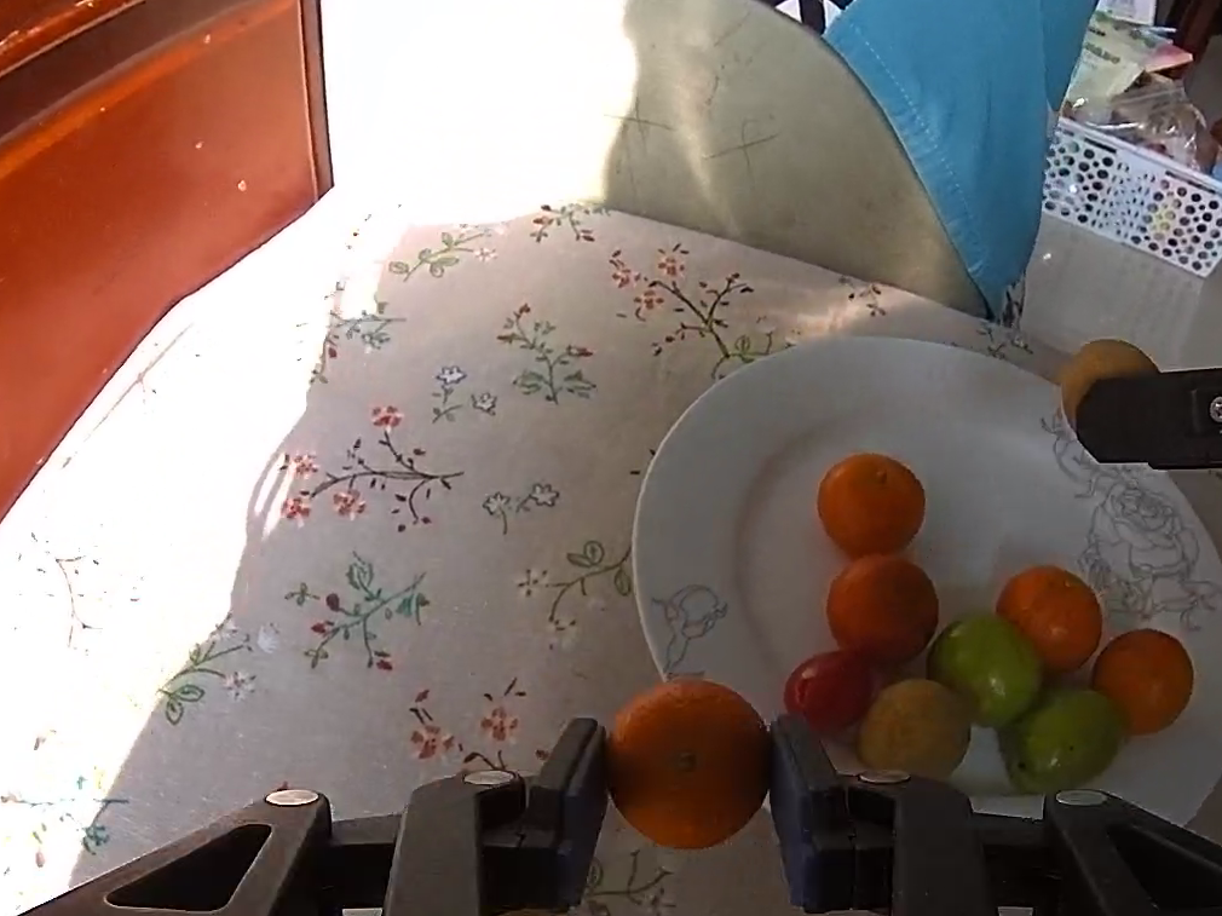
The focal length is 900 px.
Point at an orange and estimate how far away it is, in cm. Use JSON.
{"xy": [690, 753], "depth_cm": 13.8}
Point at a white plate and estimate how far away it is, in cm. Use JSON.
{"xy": [737, 562], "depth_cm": 26.6}
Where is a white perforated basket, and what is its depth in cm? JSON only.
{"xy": [1119, 190], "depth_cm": 107.8}
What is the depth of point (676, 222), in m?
0.376
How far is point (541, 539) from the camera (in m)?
0.272
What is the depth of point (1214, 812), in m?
0.237
